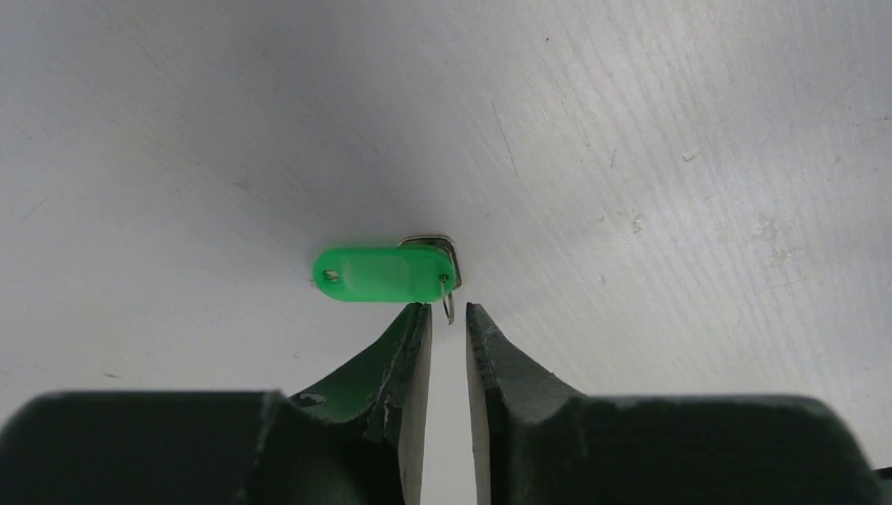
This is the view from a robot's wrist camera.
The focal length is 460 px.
1. Sideways distance, fingertips to the green key? Use a full sentence.
The lateral shift required before the jaws line up with the green key is 0.6 inches to the left.
2. Estimate how much forward motion is left before the fingertips draw level with the green key. Use a full sentence.
The approach depth from the fingertips to the green key is about 0.5 inches.
